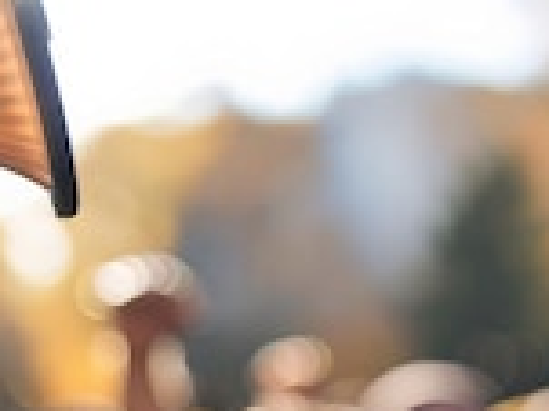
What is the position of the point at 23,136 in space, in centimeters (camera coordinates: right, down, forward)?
(-20, -5, 225)

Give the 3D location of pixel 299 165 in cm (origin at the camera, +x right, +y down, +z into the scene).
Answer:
(59, -92, 6495)

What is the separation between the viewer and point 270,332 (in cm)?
5475

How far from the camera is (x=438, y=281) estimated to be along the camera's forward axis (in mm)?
45781

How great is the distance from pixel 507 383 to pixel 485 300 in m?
2.12

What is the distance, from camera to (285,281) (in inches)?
2305

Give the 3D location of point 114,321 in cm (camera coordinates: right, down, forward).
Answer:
(-32, 23, 567)

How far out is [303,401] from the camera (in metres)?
7.31

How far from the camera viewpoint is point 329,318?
184 ft

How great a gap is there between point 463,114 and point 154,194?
1889cm

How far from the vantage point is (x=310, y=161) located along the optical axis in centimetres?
6595

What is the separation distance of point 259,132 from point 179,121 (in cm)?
207

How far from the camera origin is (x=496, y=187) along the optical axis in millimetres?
45314

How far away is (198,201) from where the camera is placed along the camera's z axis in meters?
63.8

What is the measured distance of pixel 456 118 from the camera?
78.4 metres
